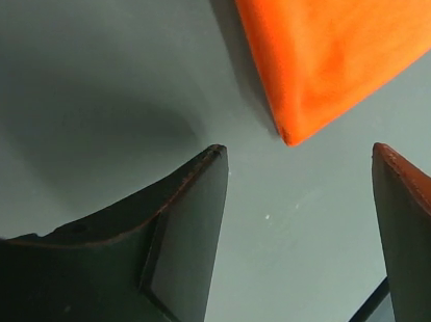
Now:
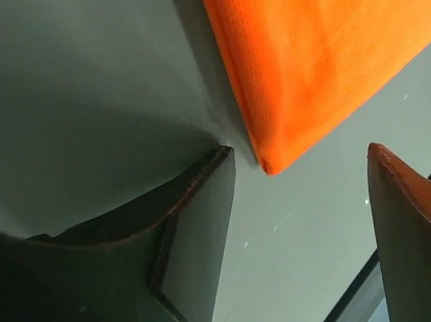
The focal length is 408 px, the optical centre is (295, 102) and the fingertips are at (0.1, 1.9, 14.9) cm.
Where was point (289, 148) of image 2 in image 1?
[308, 120]
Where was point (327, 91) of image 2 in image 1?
[345, 67]
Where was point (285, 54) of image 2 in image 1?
[304, 26]
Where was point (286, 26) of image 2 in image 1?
out of view
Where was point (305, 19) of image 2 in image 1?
out of view
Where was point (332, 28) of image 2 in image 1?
[351, 4]
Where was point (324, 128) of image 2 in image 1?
[344, 103]
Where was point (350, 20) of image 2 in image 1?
out of view
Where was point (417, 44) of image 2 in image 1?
out of view
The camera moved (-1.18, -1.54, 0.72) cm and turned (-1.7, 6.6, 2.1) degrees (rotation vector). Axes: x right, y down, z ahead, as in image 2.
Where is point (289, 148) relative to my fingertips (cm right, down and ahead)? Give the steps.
Same point in image 1: (308, 120)
Lens distortion: small
Without the rotation = (308, 120) rotated by (1.7, -6.6, -2.1) degrees = (261, 108)
Disparity in y = 108 - 148 = -40 px
Pixels from centre = 108 - 102 = 6 px
Depth = (focal length * move down - pixels from centre * move ahead) / disparity = (408 * (-1.54) - 6 * 0.72) / (-40) = (-628.32 - 4.32) / (-40) = -632.64 / (-40) = 15.8 cm
Right of the camera = (x - centre x) * depth / focal length = (289 - 295) * 15.8 / 408 = -0.2 cm
Down from the camera = (y - centre y) * depth / focal length = (148 - 102) * 15.8 / 408 = 1.8 cm
From the fingertips = (right, down, depth) - fingertips = (-0.2, 1.8, 15.8) - (0.1, 1.9, 14.9) = (-0.3, -0.1, 0.9) cm
Would the fingertips close on that exact spot? maybe
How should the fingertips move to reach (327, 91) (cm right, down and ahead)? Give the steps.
Same point in image 1: (345, 67)
Lens distortion: small
Without the rotation = (345, 67) rotated by (1.7, -6.6, -2.1) degrees = (296, 54)
Disparity in y = 54 - 91 = -37 px
Pixels from centre = 54 - 102 = -48 px
Depth = (focal length * move down - pixels from centre * move ahead) / disparity = (408 * (-1.54) - (-48) * 0.72) / (-37) = (-628.32 - (-34.56)) / (-37) = -593.76 / (-37) = 16.0 cm
Right of the camera = (x - centre x) * depth / focal length = (327 - 295) * 16.0 / 408 = 1.3 cm
Down from the camera = (y - centre y) * depth / focal length = (91 - 102) * 16.0 / 408 = -0.4 cm
From the fingertips = (right, down, depth) - fingertips = (1.3, -0.4, 16.0) - (0.1, 1.9, 14.9) = (1.2, -2.3, 1.1) cm
Would the fingertips close on that exact spot? no
